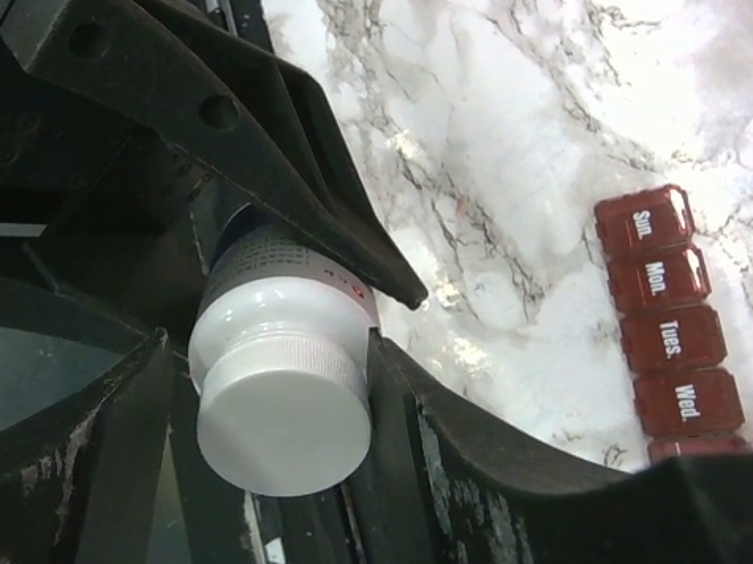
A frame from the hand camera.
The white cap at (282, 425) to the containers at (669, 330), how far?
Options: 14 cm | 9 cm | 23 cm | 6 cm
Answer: 23 cm
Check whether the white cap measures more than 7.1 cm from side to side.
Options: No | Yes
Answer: No
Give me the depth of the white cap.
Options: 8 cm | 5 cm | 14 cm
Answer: 14 cm
